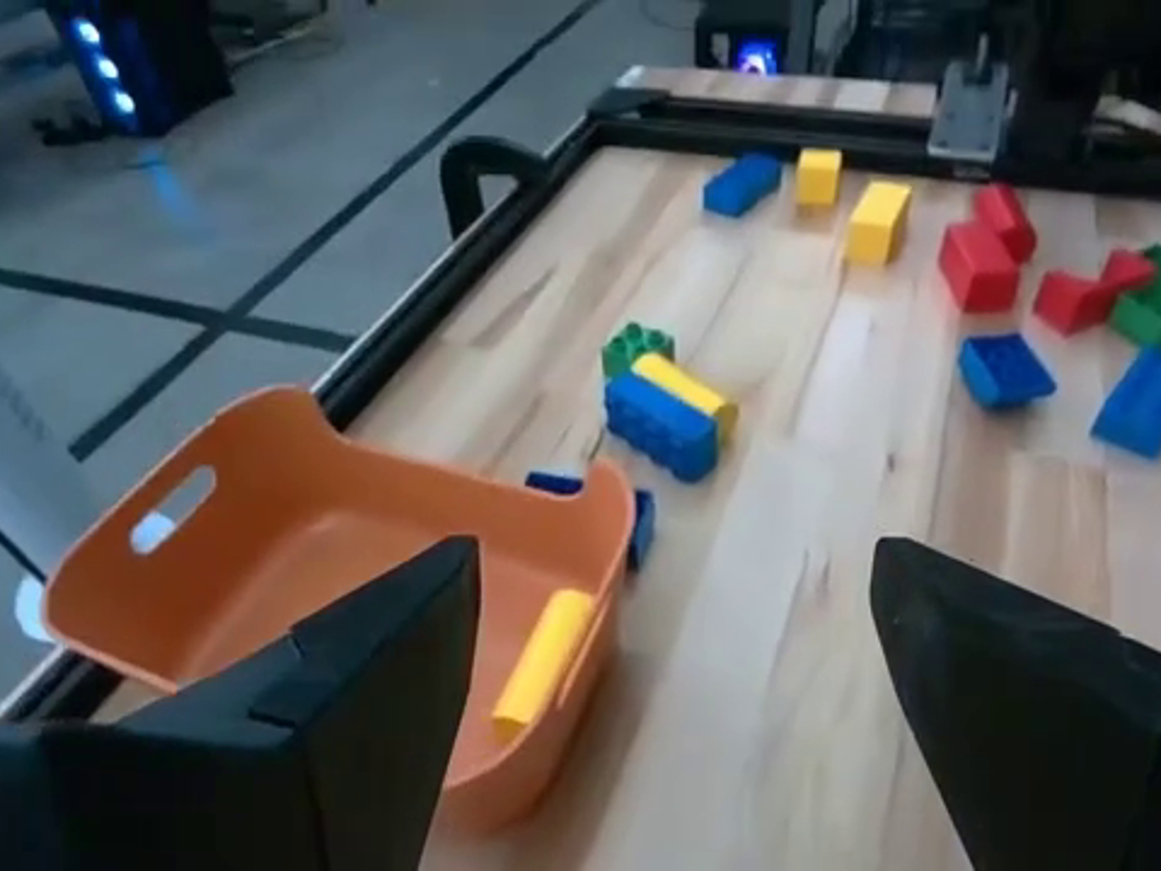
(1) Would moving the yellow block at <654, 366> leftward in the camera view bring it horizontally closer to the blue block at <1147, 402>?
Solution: no
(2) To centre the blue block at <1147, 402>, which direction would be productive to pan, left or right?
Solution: right
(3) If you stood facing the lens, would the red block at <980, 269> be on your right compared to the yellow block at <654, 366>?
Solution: no
